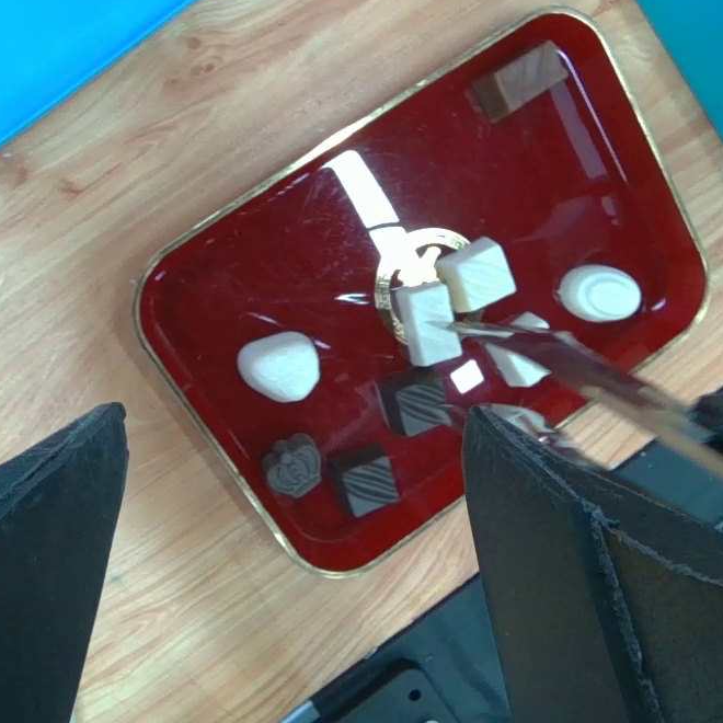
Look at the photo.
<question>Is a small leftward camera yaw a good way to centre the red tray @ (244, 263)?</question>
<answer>Yes.</answer>
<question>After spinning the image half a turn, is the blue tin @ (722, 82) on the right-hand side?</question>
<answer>No.</answer>
